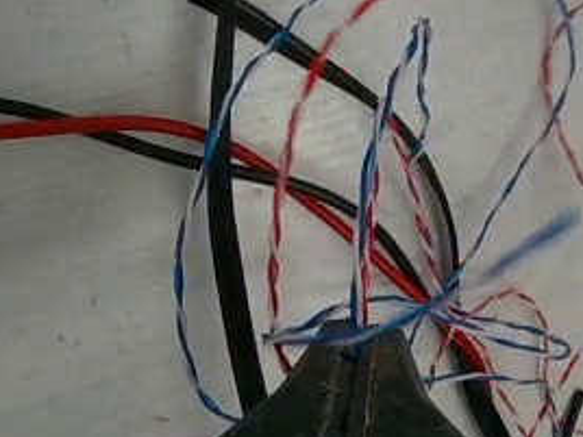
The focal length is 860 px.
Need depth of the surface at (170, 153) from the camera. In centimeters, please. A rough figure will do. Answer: 20cm.
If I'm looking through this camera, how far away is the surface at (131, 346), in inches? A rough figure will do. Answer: 8in.
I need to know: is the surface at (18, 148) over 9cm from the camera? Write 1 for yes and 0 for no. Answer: 1
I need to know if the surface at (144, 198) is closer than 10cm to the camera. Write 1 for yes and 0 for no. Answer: 0
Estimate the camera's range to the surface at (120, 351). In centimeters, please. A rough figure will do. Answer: 21cm.
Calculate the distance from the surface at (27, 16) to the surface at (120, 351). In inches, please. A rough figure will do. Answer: 3in.
